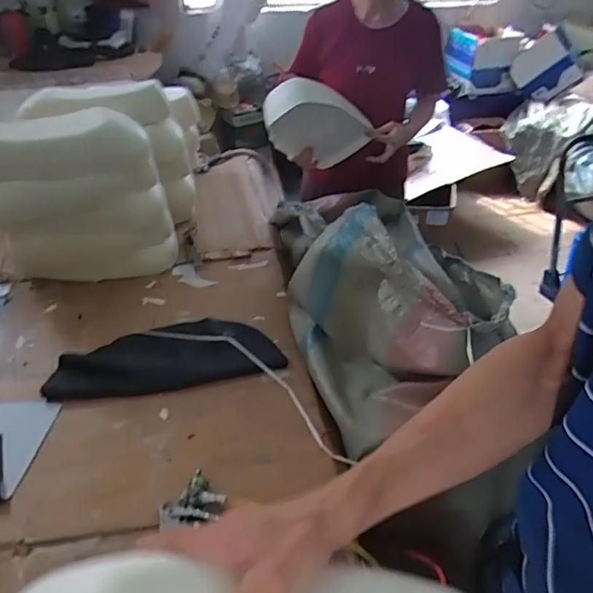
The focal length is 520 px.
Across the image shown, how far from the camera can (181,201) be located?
4.717ft

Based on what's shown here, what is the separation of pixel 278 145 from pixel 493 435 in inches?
40.07

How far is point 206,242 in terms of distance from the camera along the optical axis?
4.697 feet

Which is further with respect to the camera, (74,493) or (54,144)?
(54,144)

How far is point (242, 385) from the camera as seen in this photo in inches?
39.85

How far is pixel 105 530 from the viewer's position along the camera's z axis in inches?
30.77

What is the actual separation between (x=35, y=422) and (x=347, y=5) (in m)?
1.273

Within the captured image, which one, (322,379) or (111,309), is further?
(111,309)

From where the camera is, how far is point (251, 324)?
46.79 inches

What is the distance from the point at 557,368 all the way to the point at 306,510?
0.244 metres

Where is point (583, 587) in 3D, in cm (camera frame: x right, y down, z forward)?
(23.5, 23.9, 42.9)

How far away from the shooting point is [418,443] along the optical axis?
0.413m

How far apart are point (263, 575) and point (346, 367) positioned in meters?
0.725

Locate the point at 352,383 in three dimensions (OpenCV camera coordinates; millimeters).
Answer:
(107, 167, 1003)

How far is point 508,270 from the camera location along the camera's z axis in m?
2.576

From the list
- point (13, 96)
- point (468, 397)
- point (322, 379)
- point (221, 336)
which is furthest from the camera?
point (13, 96)

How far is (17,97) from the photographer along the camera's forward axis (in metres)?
2.272

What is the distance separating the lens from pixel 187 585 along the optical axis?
352 millimetres

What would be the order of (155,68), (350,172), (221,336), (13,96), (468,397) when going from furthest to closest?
(155,68) > (13,96) > (350,172) > (221,336) > (468,397)

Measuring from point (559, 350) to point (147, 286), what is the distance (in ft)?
3.401

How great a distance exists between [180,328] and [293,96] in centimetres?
57.8

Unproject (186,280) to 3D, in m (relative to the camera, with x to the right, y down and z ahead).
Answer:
(-0.274, -0.039, 1.298)

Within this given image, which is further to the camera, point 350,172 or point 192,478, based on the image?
point 350,172
